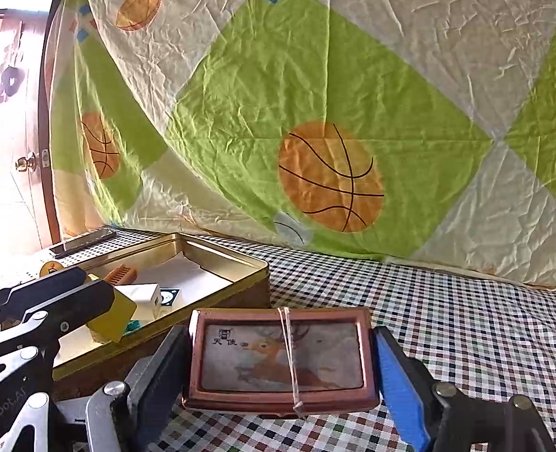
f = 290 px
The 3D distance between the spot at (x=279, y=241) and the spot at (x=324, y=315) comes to 388 millimetres.
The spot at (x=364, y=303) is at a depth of 322 millimetres.
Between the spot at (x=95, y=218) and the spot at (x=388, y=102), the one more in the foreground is the spot at (x=388, y=102).
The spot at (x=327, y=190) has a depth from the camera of 408 millimetres.
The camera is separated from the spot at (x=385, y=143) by 360 millimetres.
